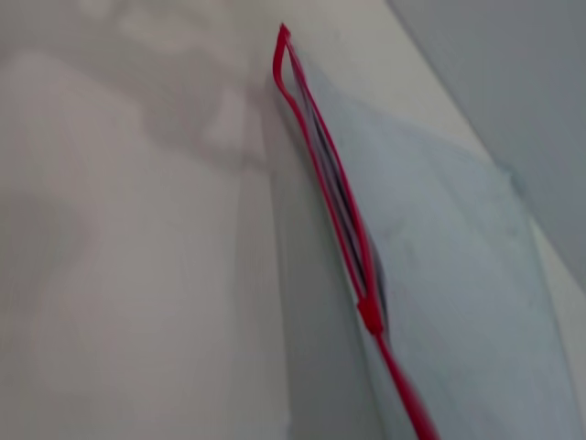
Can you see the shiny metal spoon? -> No
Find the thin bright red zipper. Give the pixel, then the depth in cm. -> (339, 212), 32.8cm
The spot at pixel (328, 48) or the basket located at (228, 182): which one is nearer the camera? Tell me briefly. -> No basket in view, so I can't say.
